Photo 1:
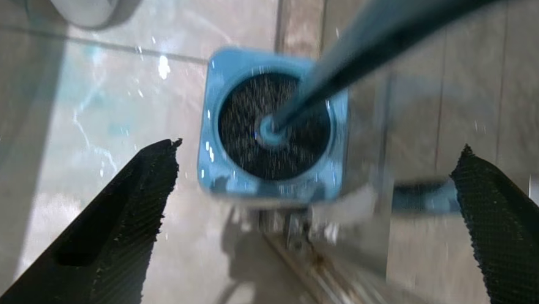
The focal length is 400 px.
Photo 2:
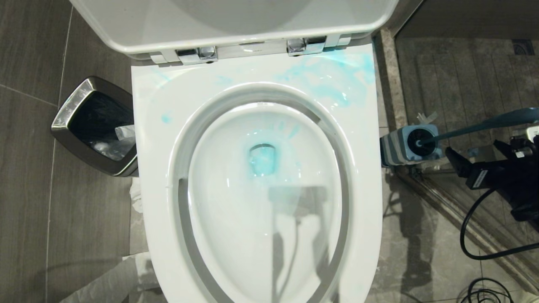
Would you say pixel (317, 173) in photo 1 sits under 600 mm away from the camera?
yep
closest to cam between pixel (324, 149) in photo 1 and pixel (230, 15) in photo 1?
It's pixel (324, 149) in photo 1.
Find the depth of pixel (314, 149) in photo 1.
Approximately 266 mm.
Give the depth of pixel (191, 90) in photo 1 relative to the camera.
Roughly 441 mm from the viewpoint.
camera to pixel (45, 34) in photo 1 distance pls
424 mm or so.
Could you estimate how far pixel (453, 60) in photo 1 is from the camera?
I'd estimate 452 mm.
